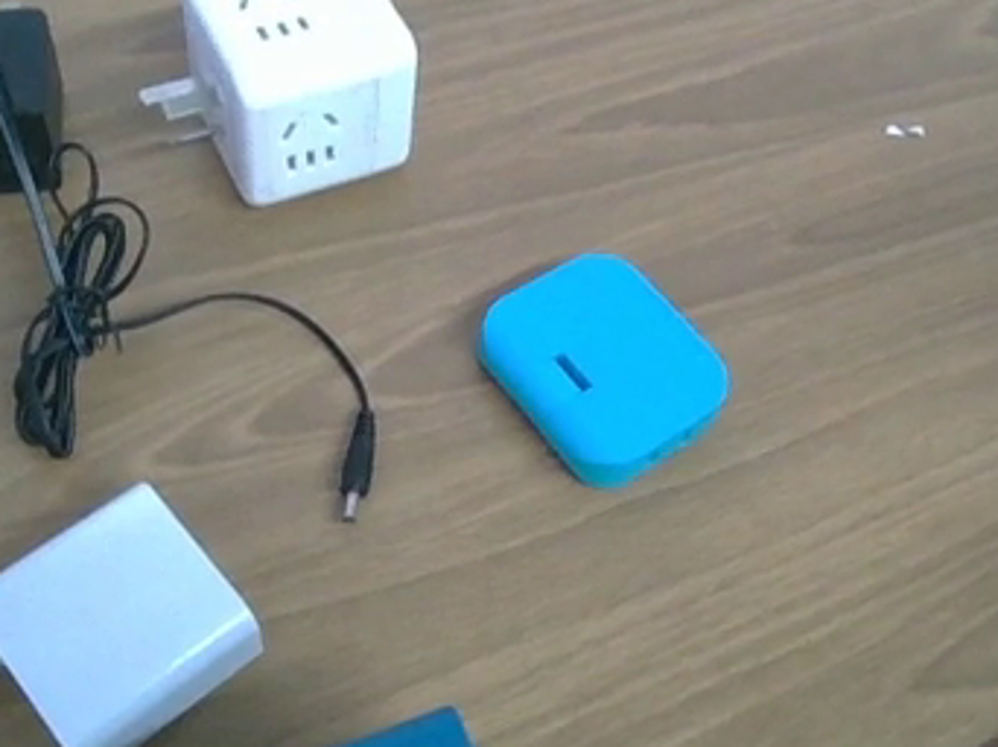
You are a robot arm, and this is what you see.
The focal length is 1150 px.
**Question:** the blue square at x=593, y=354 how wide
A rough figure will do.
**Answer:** 7cm

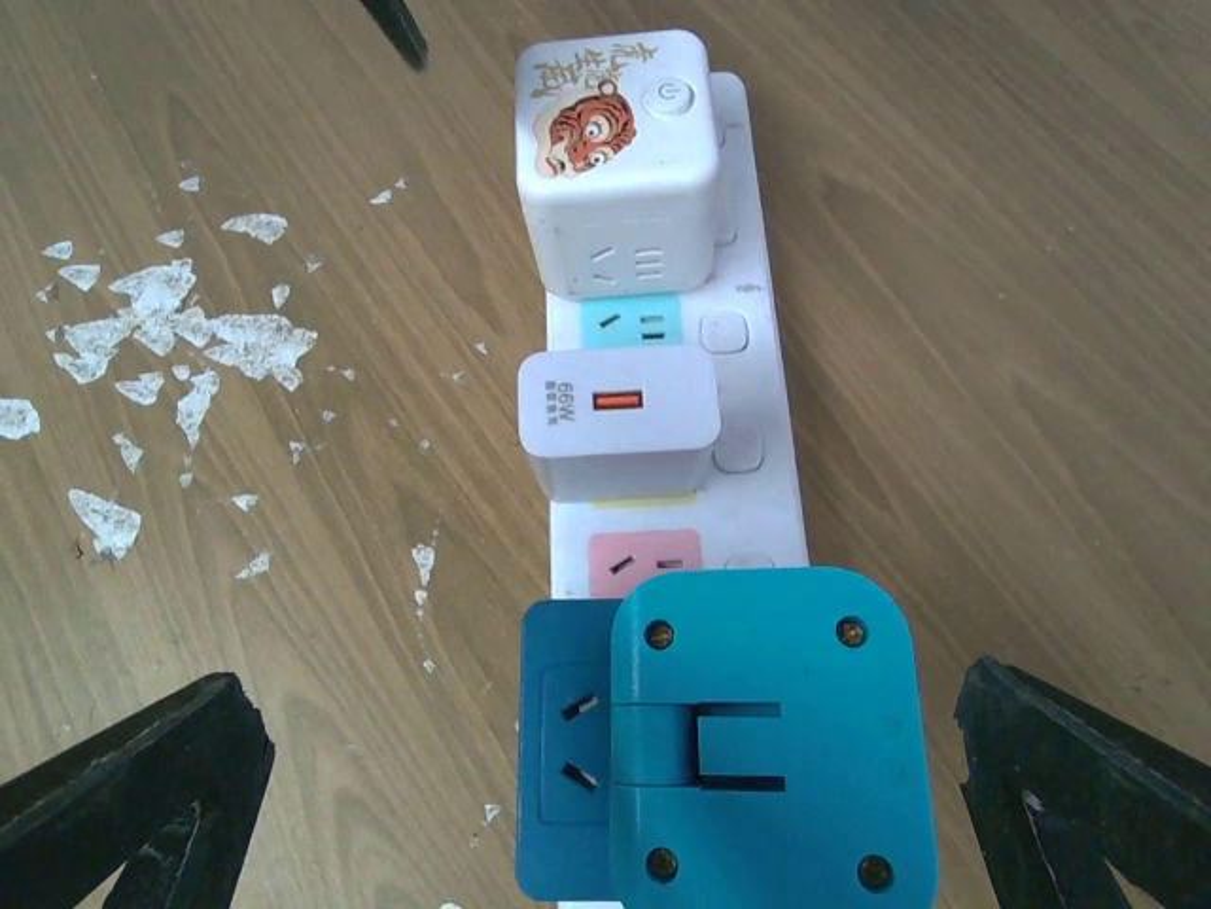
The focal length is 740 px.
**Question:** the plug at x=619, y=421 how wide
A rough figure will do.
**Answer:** 5cm

